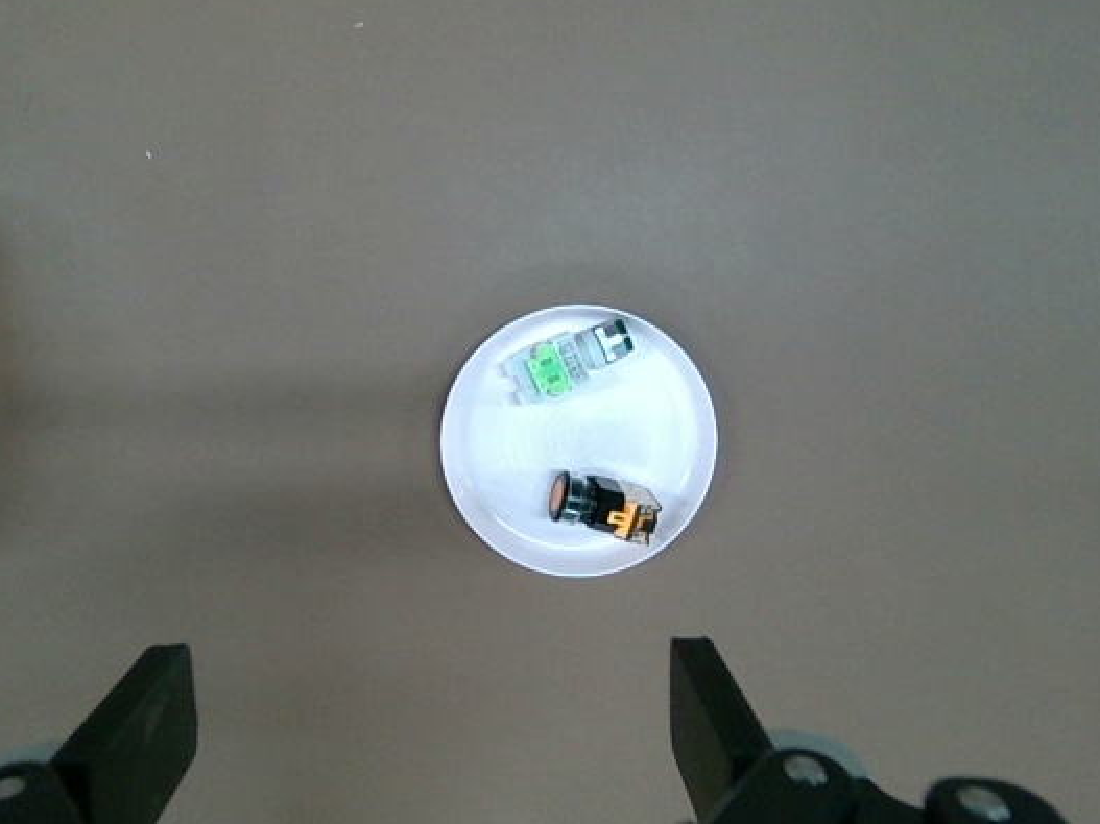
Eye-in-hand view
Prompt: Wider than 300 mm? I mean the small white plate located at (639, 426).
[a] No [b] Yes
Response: [a] No

